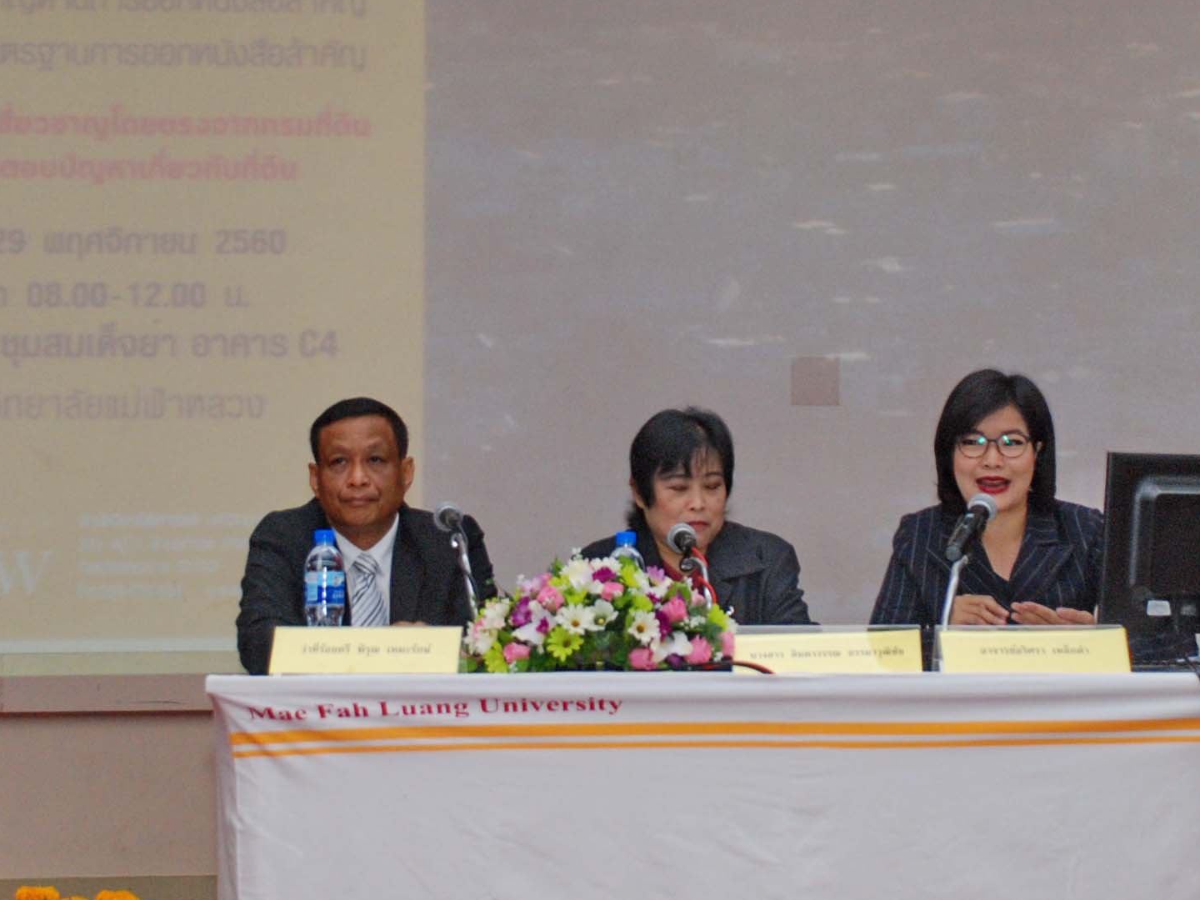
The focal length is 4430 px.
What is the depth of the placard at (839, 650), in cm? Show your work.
Edge pixels: (733, 650), (922, 650)
Physical size across the view ~ 30.7 cm
Apparent size = 922 - 733 = 189 px
Depth = focal length * physical size / apparent size = 4430 * 30.7 / 189 = 719.6 cm
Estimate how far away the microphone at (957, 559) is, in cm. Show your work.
Edge pixels: (997, 502), (936, 670)
Physical size across the view ~ 29.9 cm
Apparent size = sqrt((997 - 936)**2 + (670 - 502)**2) = 179 px
Depth = focal length * physical size / apparent size = 4430 * 29.9 / 179 = 740.0 cm
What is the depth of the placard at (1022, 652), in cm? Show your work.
Edge pixels: (940, 649), (1129, 649)
Physical size across the view ~ 30.8 cm
Apparent size = 1129 - 940 = 189 px
Depth = focal length * physical size / apparent size = 4430 * 30.8 / 189 = 721.9 cm
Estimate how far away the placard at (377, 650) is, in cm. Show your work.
Edge pixels: (270, 650), (459, 650)
Physical size across the view ~ 30.8 cm
Apparent size = 459 - 270 = 189 px
Depth = focal length * physical size / apparent size = 4430 * 30.8 / 189 = 721.9 cm
